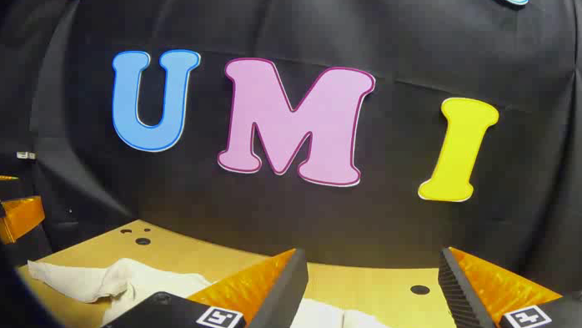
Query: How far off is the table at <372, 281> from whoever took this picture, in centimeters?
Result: 67.3 cm.
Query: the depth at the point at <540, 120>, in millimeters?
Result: 505 mm.
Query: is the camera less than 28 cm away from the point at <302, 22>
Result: No.
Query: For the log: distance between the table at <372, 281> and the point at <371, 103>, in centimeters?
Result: 55.4 cm.
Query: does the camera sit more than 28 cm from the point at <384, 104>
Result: Yes.
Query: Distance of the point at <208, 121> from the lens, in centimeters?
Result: 67.3 cm.
